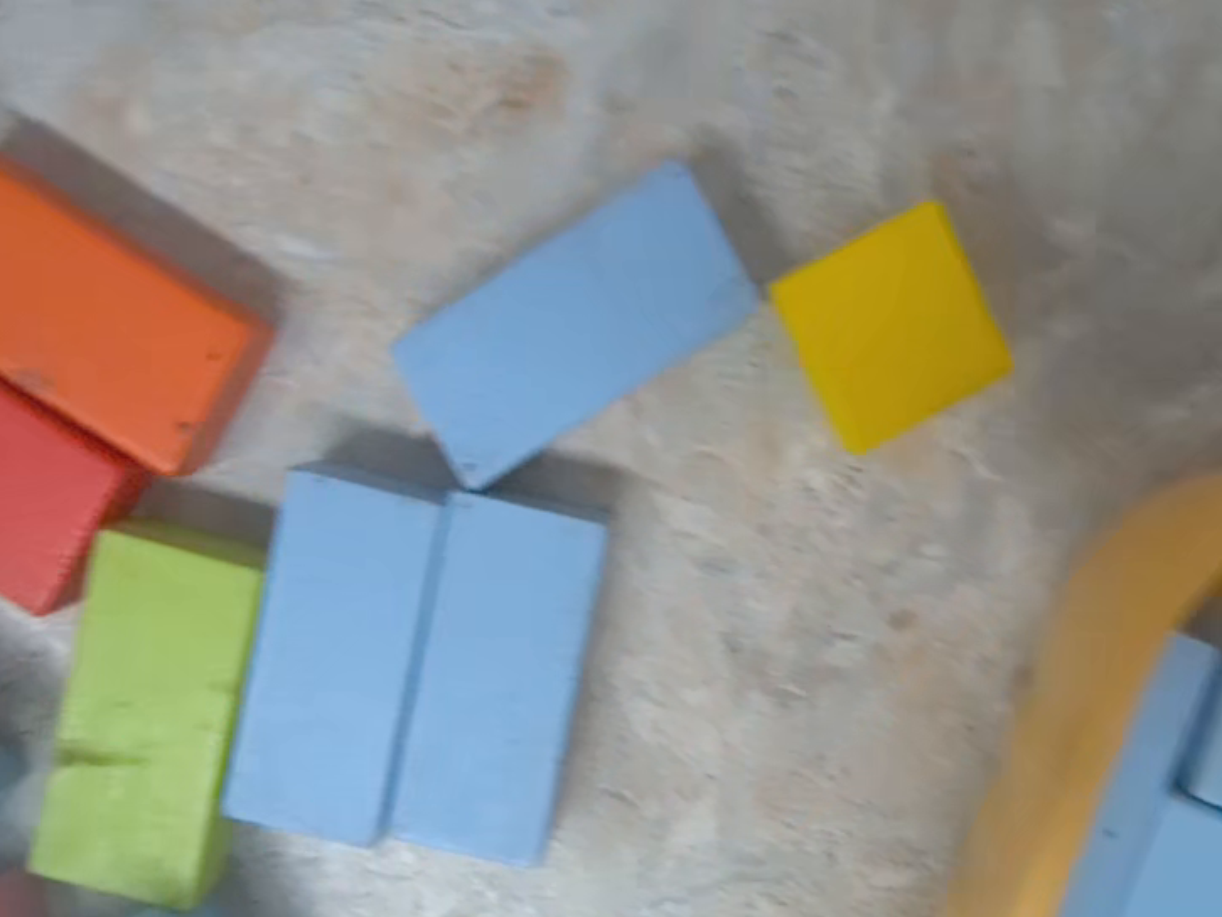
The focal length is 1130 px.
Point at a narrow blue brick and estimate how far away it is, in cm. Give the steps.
Pixel: (624, 294)
Opposite edges: (427, 418), (722, 232)
Size in the image = sqrt((722 - 427)^2 + (418 - 232)^2) = 349 px
Real size: about 6.0 cm
Depth = focal length * real size / size in the image = 1130 * 6.0 / 349 = 19.4 cm
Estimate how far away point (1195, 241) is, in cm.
21.6
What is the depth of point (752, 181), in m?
0.214
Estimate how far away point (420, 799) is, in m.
0.204
